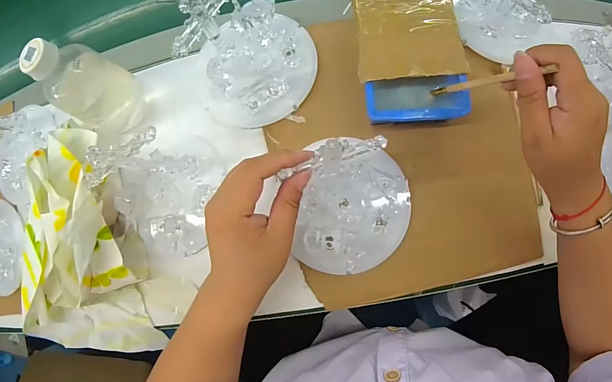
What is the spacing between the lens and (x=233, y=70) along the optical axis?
1.239 ft

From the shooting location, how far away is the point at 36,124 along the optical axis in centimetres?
39.4

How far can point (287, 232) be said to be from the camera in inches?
11.07

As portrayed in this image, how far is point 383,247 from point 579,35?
0.322 m

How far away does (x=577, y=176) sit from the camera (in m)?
0.206

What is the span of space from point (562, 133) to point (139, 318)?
1.378 feet

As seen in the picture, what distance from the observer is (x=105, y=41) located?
1.385ft

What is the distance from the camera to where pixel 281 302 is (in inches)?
14.36

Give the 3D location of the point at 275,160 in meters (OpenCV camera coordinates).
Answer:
(-0.021, -0.021, 0.262)

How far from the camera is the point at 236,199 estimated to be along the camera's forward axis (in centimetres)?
26.2

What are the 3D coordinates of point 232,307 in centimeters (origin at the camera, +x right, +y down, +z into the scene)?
(-5.9, 9.1, 28.6)

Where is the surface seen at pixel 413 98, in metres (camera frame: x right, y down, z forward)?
(0.102, -0.091, 0.346)

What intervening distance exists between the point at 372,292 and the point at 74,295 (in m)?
0.296

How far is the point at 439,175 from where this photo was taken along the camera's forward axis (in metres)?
0.362

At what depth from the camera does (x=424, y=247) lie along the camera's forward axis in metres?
0.359
